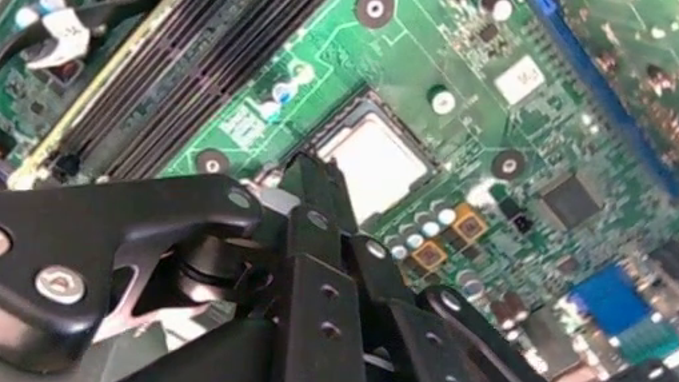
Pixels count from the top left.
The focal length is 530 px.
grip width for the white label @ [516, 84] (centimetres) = 1.3
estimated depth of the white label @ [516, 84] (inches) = 6.9
